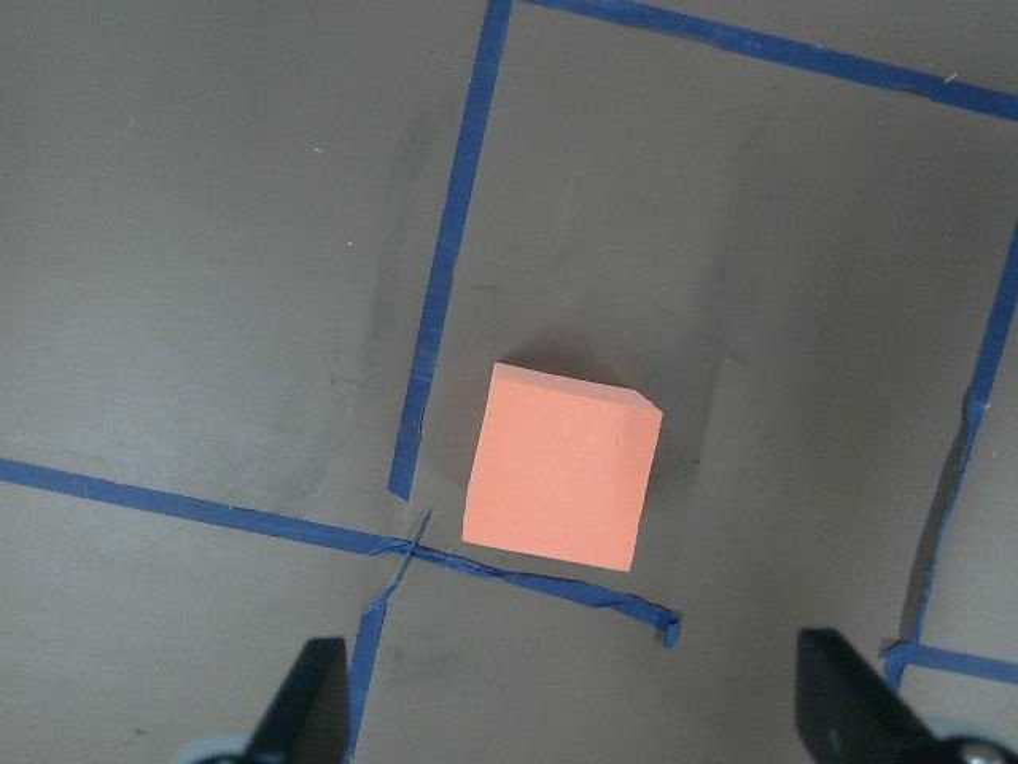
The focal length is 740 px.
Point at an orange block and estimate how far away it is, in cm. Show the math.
Location: (563, 457)
Opposite edges: (477, 451), (646, 485)
Size in pixels = √((646 - 477)² + (485 - 451)²) = 172 px
Physical size ≈ 6.1 cm
Depth = focal length × physical size / size in pixels = 740 × 6.1 / 172 = 26.2 cm
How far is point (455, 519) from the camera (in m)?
0.324
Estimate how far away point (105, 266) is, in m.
0.305
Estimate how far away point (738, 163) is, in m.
0.304
